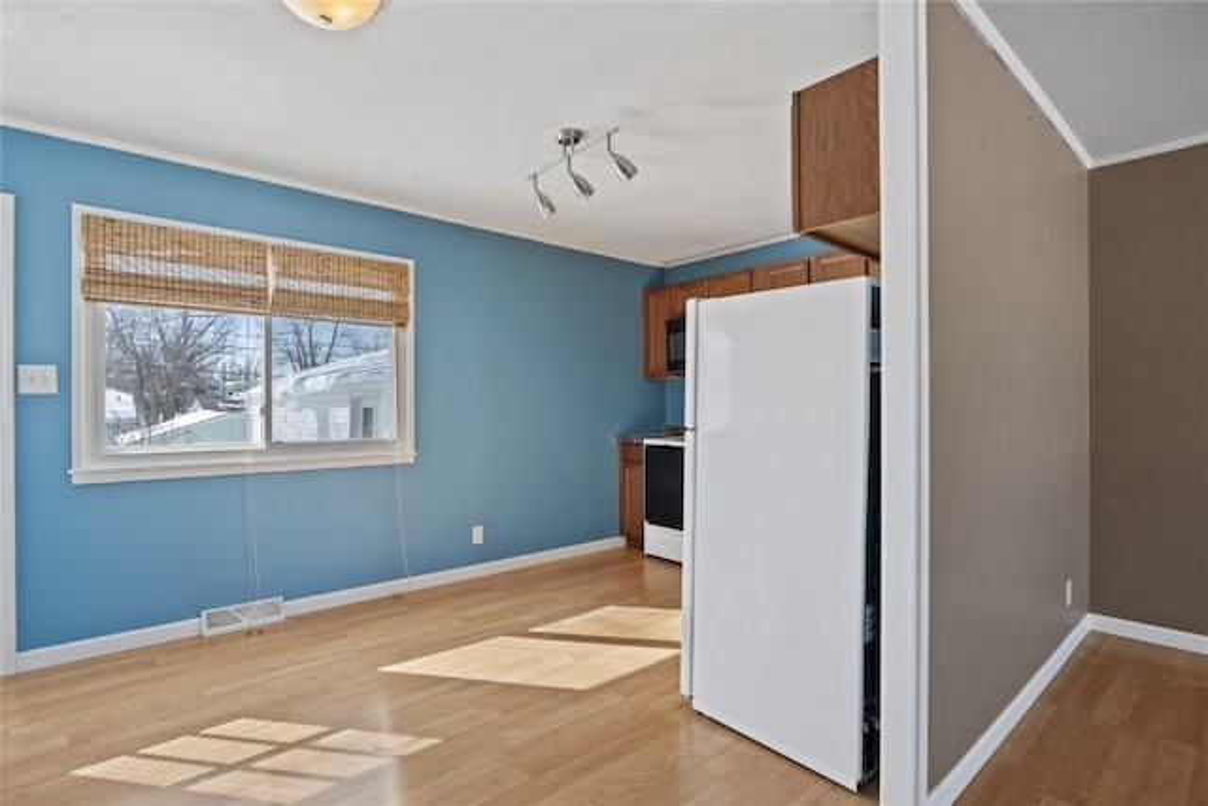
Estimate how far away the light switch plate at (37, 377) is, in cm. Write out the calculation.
Edge pixels: (16, 379), (58, 379)
Real size ≈ 18.1 cm
Apparent size = 58 - 16 = 42 px
Focal length ≈ 620 px
Distance from the camera = focal length · real size / apparent size = 620 · 18.1 / 42 = 267.2 cm
